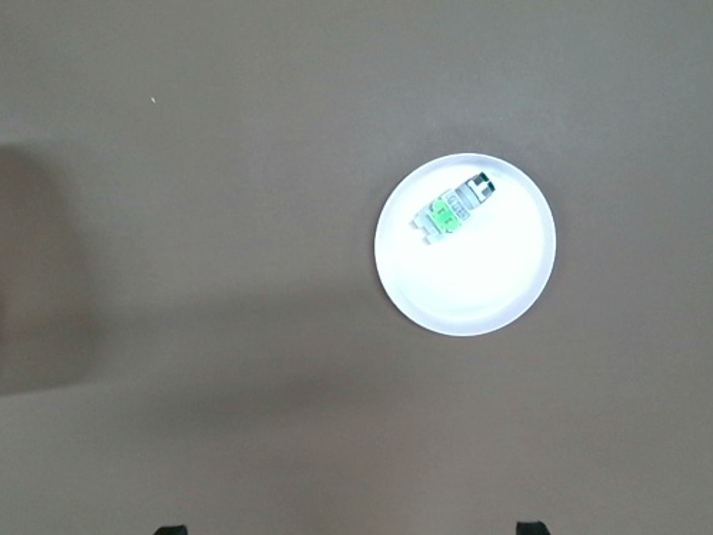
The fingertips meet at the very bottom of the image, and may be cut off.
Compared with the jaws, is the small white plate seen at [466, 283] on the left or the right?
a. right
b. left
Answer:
a
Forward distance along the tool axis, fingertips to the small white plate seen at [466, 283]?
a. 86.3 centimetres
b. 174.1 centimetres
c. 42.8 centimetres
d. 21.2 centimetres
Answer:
c
